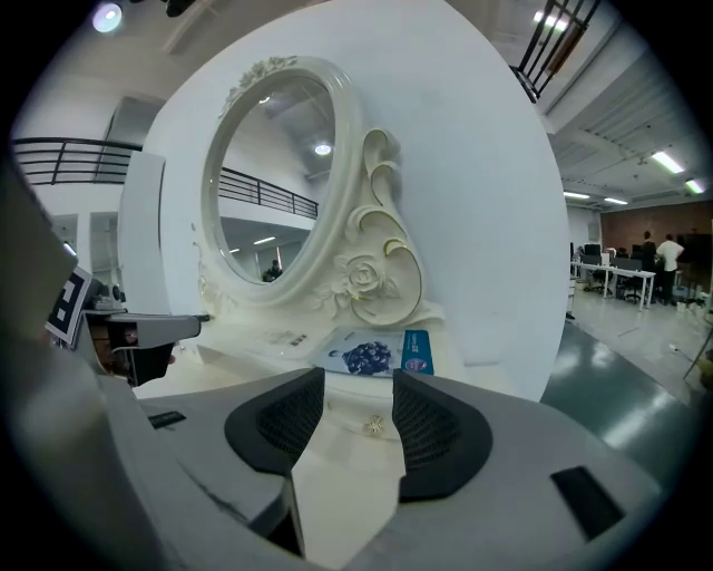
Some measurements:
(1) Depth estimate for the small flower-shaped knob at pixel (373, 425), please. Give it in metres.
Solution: The small flower-shaped knob at pixel (373, 425) sits about 0.155 metres away.
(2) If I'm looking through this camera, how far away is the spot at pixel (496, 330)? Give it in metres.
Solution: It's roughly 0.246 metres from the lens.
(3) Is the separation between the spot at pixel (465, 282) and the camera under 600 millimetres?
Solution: yes
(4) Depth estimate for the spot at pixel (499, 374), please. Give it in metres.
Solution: That's 0.229 metres.
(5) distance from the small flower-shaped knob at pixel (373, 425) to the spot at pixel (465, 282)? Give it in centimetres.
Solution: Just about 24.7 centimetres.
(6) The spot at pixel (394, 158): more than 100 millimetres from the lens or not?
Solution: yes
